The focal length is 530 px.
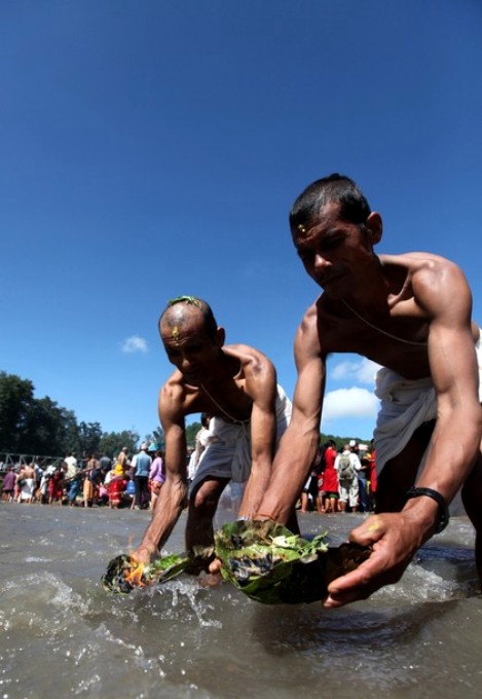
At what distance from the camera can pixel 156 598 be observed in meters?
2.05

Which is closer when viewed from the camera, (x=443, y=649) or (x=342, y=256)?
(x=443, y=649)

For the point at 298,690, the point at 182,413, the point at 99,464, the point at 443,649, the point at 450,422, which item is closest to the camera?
the point at 298,690

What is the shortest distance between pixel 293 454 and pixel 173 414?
1.43 m

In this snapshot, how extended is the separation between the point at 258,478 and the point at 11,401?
262 feet

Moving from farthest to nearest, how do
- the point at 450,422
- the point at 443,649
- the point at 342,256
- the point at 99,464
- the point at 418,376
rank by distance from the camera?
the point at 99,464
the point at 418,376
the point at 342,256
the point at 450,422
the point at 443,649

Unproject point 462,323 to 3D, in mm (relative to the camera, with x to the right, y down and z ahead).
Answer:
(803, -95, 1930)

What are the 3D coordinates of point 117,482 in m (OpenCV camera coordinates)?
(-3.21, 3.46, 13.88)

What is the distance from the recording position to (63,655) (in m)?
1.37

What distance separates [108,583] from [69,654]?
2.69 feet

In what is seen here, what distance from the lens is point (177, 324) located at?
291 cm

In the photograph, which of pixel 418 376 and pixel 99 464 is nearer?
pixel 418 376

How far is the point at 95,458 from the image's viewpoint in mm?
16469

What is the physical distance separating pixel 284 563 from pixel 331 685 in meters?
0.28

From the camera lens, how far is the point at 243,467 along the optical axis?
140 inches

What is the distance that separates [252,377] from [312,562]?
1.72 metres

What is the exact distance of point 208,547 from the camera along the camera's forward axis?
6.84 ft

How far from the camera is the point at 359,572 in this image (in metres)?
1.21

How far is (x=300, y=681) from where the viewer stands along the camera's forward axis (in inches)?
49.1

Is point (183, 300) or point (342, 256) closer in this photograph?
point (342, 256)

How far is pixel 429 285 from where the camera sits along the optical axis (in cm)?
209

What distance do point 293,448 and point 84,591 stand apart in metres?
1.03

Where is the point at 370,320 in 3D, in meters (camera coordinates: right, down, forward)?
(0.59, -0.13, 2.41)
